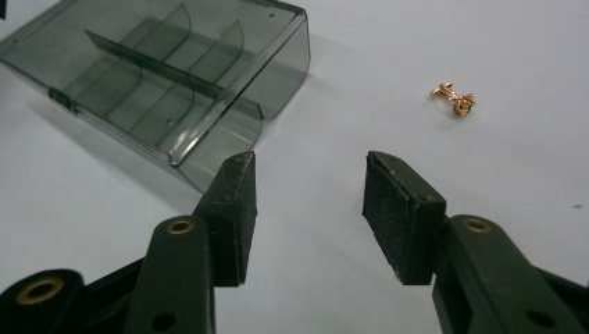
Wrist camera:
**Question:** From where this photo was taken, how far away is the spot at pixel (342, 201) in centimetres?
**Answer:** Around 17.1 cm

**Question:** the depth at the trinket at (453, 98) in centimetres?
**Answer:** Around 19.0 cm

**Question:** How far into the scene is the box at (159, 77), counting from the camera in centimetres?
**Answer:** Around 23.2 cm

